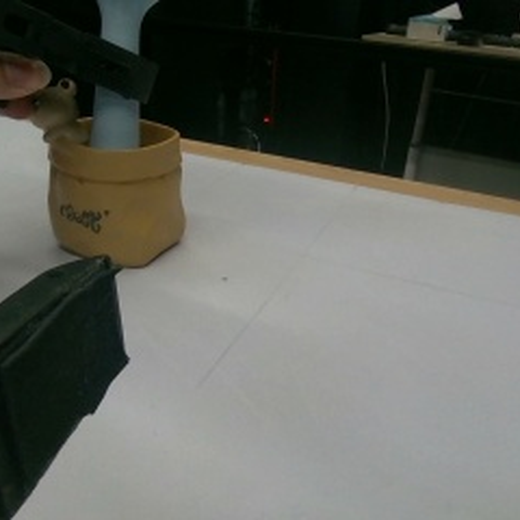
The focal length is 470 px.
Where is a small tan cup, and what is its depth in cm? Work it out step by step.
Position in the image: (118, 217)
Endpoints: (48, 200), (177, 191)
Apparent size = √((177 - 48)² + (200 - 191)²) = 129 px
Actual size ≈ 7.9 cm
Distance = focal length × actual size / apparent size = 470 × 7.9 / 129 = 28.8 cm
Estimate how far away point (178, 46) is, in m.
1.490
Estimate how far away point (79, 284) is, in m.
0.077
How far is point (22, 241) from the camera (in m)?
0.317
